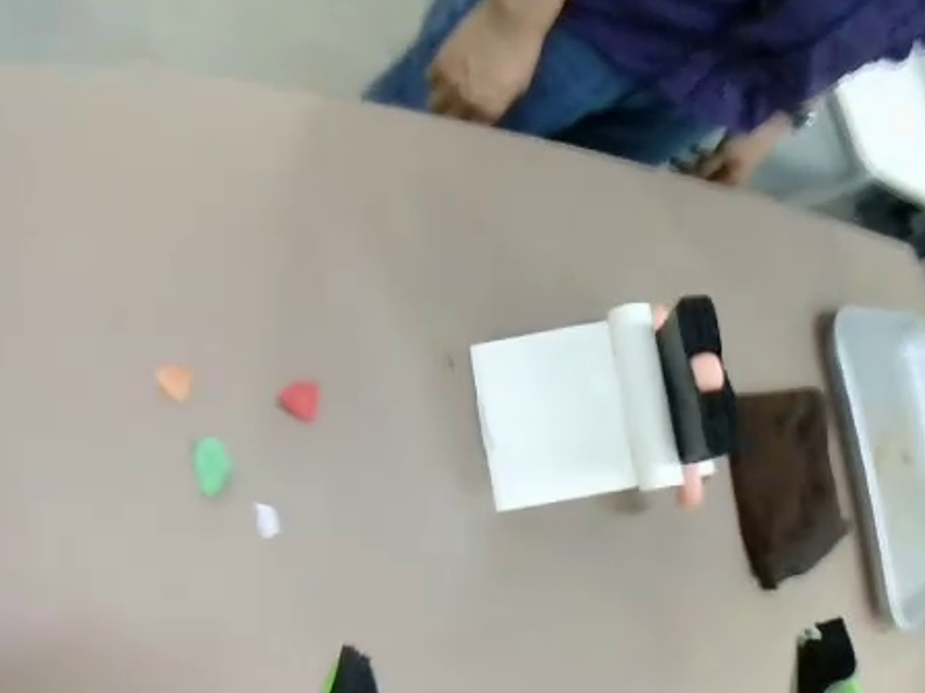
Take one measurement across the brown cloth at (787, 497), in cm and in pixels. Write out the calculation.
Real size ≈ 16.3 cm
Endpoints: (769, 394), (801, 574)
Apparent size = √((801 - 769)² + (574 - 394)²) = 183 px
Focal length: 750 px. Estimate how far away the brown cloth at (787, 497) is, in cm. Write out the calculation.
Distance = focal length × real size / apparent size = 750 × 16.3 / 183 = 66.8 cm
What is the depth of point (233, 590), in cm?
33.7
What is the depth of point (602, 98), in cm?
69.5
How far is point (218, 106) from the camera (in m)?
0.38
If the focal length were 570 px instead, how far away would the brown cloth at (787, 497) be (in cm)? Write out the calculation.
Distance = focal length × real size / apparent size = 570 × 16.3 / 183 = 50.8 cm
